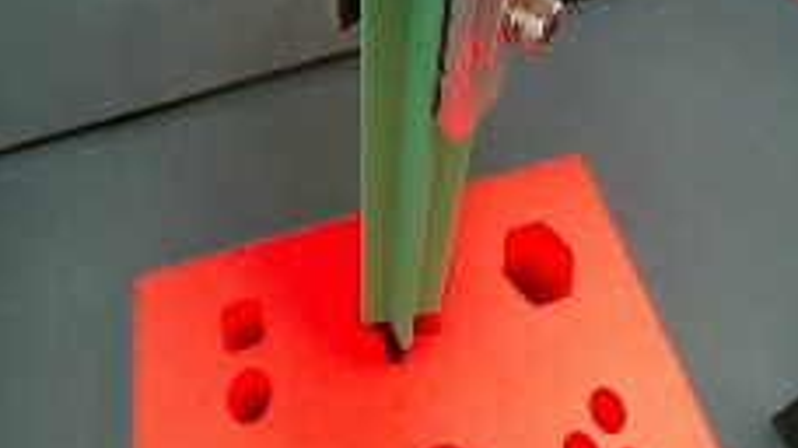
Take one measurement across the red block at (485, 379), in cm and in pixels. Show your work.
Real size ≈ 23.4 cm
Edges: (138, 379), (684, 379)
Size in the image = 684 − 138 = 546 px
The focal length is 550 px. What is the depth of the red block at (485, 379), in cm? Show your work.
Depth = focal length × real size / size in the image = 550 × 23.4 / 546 = 23.6 cm
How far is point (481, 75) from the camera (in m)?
0.126
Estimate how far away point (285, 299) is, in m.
0.251
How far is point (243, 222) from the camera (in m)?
0.328
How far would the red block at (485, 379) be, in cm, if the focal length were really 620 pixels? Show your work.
Depth = focal length × real size / size in the image = 620 × 23.4 / 546 = 26.6 cm
